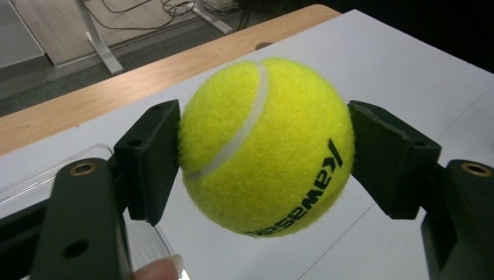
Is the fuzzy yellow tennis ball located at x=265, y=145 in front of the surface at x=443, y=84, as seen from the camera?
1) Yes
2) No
1) Yes
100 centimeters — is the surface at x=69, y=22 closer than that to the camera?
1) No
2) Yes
1) No
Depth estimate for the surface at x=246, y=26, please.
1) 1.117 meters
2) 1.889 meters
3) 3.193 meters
2) 1.889 meters
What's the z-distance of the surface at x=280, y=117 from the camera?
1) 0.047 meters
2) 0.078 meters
2) 0.078 meters
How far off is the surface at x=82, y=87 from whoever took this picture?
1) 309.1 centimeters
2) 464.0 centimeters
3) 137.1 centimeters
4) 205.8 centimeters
3) 137.1 centimeters
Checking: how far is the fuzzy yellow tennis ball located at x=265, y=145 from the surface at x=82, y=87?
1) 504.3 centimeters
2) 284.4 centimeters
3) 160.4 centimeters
3) 160.4 centimeters
